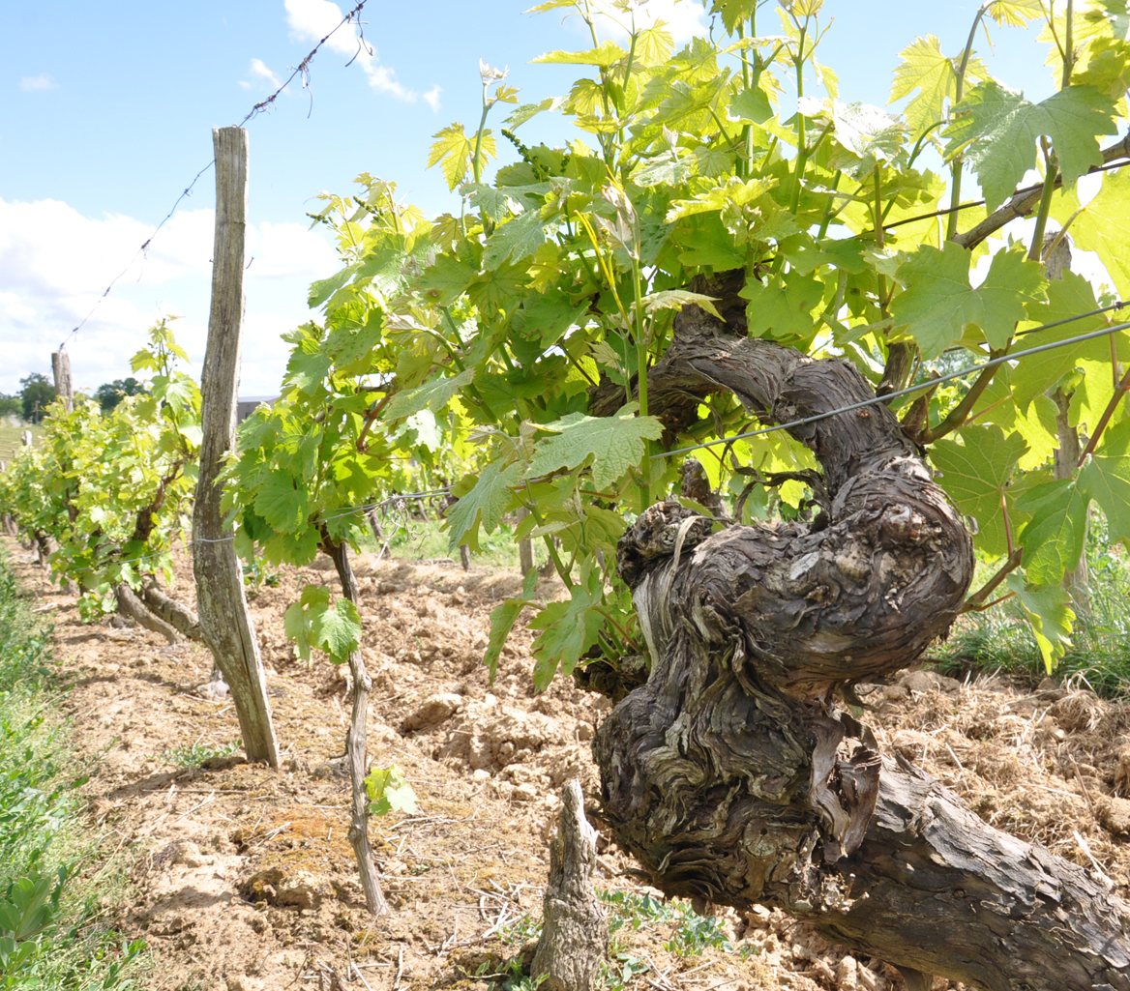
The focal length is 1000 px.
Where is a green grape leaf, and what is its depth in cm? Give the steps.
Position in the image: (1018, 133)
Edge pixels: (946, 147), (1114, 120)
Span in pixels = √((1114 − 946)² + (147 − 120)²) = 170 px
Physical span ≈ 13.6 cm
Depth = focal length × physical span ÷ span in pixels = 1000 × 13.6 ÷ 170 = 80.0 cm
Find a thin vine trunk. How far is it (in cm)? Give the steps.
Position in the image: (360, 746)
Edge pixels: (342, 546), (373, 912)
Span in pixels = √((373 − 342)² + (912 − 546)²) = 367 px
Physical span ≈ 56.9 cm
Depth = focal length × physical span ÷ span in pixels = 1000 × 56.9 ÷ 367 = 155.0 cm
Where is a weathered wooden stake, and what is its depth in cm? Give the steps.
Position in the image: (215, 449)
Edge pixels: (220, 128), (251, 760)
Span in pixels = √((251 − 220)² + (760 − 128)²) = 633 px
Physical span ≈ 118.2 cm
Depth = focal length × physical span ÷ span in pixels = 1000 × 118.2 ÷ 633 = 186.7 cm
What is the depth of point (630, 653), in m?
1.049
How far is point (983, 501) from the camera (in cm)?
91.6
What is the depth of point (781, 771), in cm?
87.2
